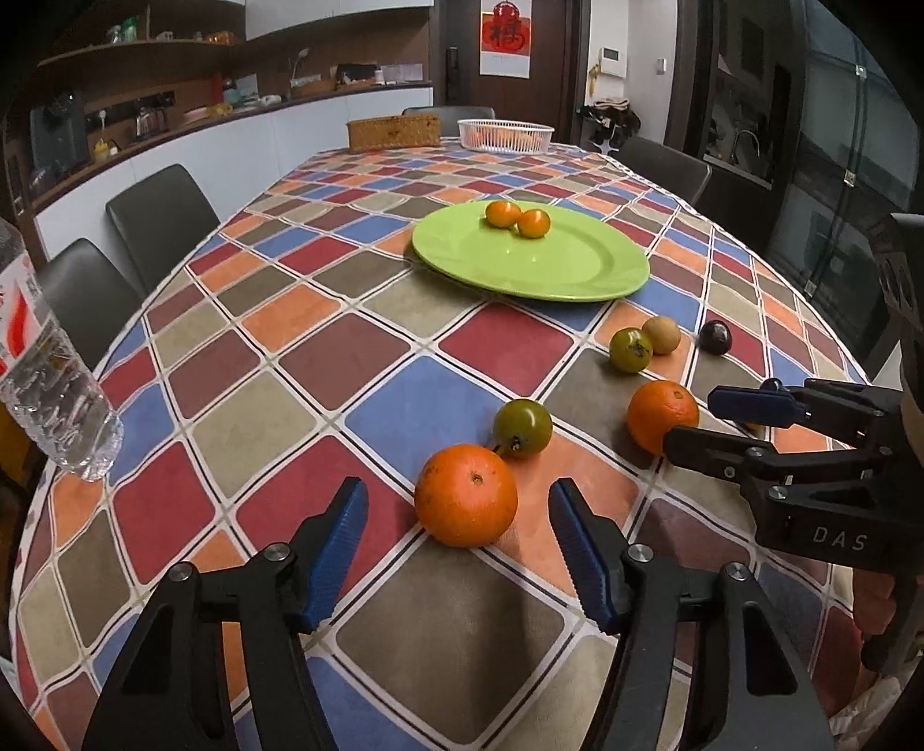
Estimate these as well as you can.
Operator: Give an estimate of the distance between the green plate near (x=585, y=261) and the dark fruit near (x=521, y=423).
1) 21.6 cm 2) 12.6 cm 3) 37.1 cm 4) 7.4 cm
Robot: 1)
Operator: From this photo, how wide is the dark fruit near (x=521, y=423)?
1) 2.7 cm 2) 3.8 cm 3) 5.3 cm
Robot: 1)
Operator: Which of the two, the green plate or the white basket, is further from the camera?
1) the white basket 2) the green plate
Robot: 1)
